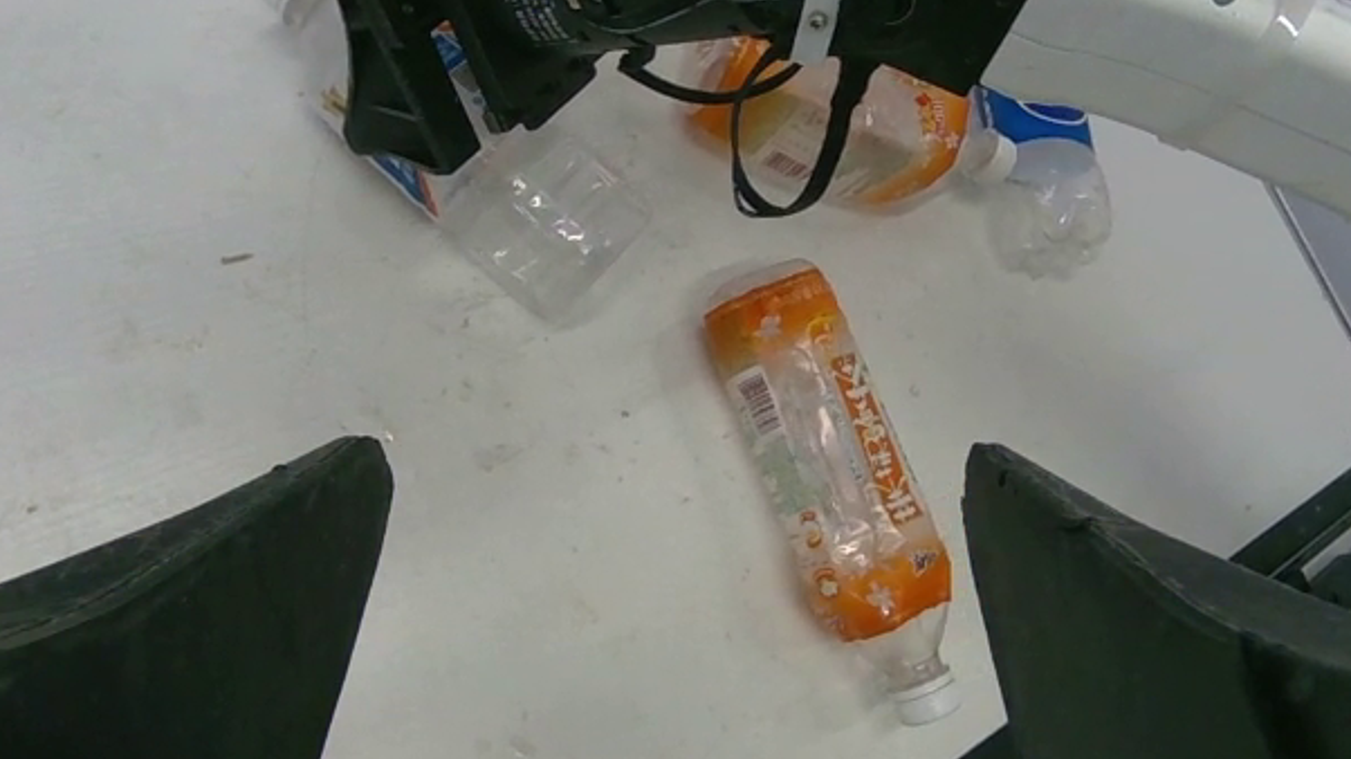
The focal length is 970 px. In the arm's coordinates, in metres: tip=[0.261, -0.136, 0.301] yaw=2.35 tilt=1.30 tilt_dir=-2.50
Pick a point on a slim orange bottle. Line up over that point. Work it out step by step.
Slim orange bottle: at (867, 544)
Going straight down, the gripper lands at: (392, 627)
Gap right in the picture ≈ 0.202 m
Gap up in the picture ≈ 0.044 m
Picture right, in the arm's axes = (cos(yaw), sin(yaw)) = (cos(2.35), sin(2.35)) = (-0.703, 0.711)
Picture up, in the arm's axes = (-sin(yaw), cos(yaw)) = (-0.711, -0.703)
Move = gap right * picture right + gap up * picture up = 0.202 * (-0.703, 0.711) + 0.044 * (-0.711, -0.703) = (-0.173, 0.113) m
New position = tip + move = (0.261, -0.136) + (-0.173, 0.113) = (0.088, -0.023) m
Length of the move = sqrt((-0.173)^2 + 0.113^2) = 0.207 m
Lined up before the move (within 0.02 m)? 0.207 >= 0.02, so no
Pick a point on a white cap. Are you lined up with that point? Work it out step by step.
White cap: at (925, 701)
Going straight down, the gripper lands at: (392, 627)
Gap right in the picture ≈ 0.258 m
Gap up in the picture ≈ -0.024 m
Picture right, in the arm's axes = (cos(yaw), sin(yaw)) = (cos(2.35), sin(2.35)) = (-0.703, 0.711)
Picture up, in the arm's axes = (-sin(yaw), cos(yaw)) = (-0.711, -0.703)
Move = gap right * picture right + gap up * picture up = 0.258 * (-0.703, 0.711) + (-0.024) * (-0.711, -0.703) = (-0.164, 0.200) m
New position = tip + move = (0.261, -0.136) + (-0.164, 0.200) = (0.097, 0.064) m
Length of the move = sqrt((-0.164)^2 + 0.200^2) = 0.259 m
Lined up (within 0.02 m)? 0.259 >= 0.02, so no
